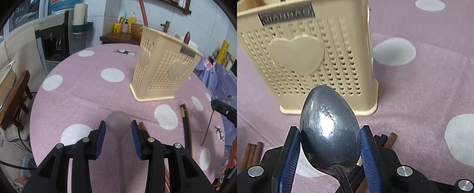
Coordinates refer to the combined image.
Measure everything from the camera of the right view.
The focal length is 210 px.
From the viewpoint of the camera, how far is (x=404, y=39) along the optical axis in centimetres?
34.9

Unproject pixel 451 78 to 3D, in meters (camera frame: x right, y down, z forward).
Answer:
(0.136, -0.022, 0.270)

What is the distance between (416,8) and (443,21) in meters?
0.077

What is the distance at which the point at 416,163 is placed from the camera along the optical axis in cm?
20.3

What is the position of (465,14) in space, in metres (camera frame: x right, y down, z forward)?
(0.242, -0.167, 0.378)

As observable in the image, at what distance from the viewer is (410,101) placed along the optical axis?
0.844ft

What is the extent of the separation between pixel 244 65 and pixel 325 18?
30.3 centimetres

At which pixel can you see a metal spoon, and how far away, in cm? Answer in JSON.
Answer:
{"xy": [331, 127], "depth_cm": 12.1}

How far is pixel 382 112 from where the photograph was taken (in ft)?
0.835

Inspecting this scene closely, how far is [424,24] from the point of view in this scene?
0.373m

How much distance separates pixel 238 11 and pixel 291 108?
0.141 meters

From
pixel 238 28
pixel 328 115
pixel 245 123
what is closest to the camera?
pixel 328 115

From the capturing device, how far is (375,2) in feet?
1.535

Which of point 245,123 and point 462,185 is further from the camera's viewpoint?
point 245,123

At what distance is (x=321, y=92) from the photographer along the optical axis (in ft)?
0.442

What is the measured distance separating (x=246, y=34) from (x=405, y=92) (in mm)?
202

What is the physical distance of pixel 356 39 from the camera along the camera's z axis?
0.570ft

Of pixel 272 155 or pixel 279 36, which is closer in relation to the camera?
pixel 272 155
